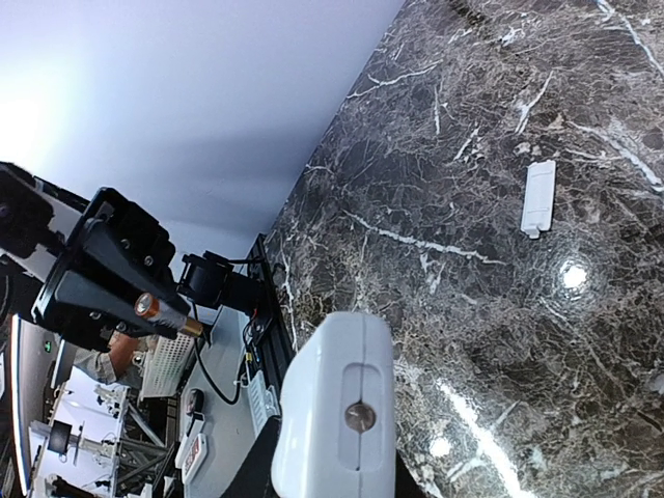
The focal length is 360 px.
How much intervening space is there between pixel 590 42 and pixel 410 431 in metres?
0.353

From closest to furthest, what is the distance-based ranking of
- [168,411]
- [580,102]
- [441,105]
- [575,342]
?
[575,342], [580,102], [441,105], [168,411]

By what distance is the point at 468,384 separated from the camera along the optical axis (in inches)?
8.56

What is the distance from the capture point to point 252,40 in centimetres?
61.5

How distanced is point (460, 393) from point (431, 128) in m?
0.283

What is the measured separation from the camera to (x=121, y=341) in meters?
1.129

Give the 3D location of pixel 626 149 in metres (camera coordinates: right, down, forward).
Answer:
(0.197, -0.064, 0.165)

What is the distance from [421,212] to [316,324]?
18.8 cm

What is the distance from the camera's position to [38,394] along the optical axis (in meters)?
3.923

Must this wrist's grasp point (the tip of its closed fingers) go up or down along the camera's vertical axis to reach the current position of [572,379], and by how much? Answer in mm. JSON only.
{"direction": "down", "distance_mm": 21}

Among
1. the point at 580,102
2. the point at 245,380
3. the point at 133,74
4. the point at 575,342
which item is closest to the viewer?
the point at 575,342

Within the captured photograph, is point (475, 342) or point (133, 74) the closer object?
point (475, 342)

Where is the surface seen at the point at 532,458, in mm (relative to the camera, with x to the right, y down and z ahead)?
(120, 119, 154)

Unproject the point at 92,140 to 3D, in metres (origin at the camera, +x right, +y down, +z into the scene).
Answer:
(-0.477, -0.227, 0.611)

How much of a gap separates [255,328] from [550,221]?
18.74 inches

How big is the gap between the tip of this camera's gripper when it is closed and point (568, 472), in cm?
15.2

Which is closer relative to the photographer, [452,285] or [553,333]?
[553,333]

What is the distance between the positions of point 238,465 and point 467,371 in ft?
0.657

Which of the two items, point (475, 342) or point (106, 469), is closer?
point (475, 342)

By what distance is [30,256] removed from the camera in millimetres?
169

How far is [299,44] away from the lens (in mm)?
637

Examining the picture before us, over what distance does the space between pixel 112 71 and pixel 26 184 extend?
596 mm

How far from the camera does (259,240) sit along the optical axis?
0.777 metres

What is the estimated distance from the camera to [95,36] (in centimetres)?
52.3

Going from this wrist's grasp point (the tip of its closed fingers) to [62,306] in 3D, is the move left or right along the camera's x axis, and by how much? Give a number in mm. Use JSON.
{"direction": "left", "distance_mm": 159}

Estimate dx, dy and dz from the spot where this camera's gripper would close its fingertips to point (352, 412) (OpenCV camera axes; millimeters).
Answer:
(5, -25, -40)

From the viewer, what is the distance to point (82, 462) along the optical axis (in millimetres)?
2294
